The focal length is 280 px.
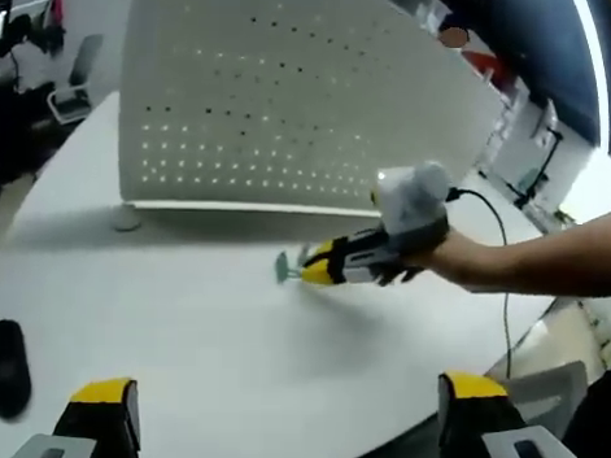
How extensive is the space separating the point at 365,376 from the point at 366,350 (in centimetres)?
3.5

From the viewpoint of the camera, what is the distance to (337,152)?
43.0cm

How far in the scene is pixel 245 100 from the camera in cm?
32.0

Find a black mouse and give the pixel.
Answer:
[3, 369]

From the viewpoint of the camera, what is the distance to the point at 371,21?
0.957 ft

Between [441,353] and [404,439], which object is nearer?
[404,439]

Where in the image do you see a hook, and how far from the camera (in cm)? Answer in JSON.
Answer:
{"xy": [286, 266], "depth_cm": 35.4}

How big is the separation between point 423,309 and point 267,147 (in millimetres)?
338

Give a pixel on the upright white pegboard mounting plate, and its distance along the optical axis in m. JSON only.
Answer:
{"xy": [282, 103], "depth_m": 0.341}

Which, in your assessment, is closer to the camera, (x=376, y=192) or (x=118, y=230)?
(x=376, y=192)

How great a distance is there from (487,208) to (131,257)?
1322 mm

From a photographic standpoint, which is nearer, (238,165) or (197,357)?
(197,357)

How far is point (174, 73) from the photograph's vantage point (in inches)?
10.23

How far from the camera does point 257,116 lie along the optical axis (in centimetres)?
34.1

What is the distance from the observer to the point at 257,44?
0.275 metres

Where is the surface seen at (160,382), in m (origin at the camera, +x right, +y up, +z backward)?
(-0.129, -0.136, -0.194)

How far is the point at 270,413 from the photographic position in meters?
0.209

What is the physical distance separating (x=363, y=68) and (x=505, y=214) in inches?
50.88

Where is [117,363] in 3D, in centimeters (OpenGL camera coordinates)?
(-17.3, -12.2, -18.8)

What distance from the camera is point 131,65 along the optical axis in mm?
229
